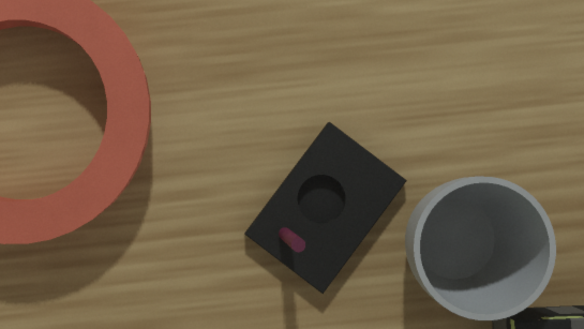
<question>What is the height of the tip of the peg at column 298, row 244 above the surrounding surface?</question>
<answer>6.2 centimeters.</answer>
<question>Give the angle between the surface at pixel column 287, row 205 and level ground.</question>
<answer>0 deg.</answer>
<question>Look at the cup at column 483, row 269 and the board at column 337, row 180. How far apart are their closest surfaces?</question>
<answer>1.0 centimeters.</answer>
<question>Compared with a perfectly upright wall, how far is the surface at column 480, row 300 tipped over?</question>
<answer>8 deg.</answer>
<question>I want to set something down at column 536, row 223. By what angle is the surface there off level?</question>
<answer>88 deg.</answer>
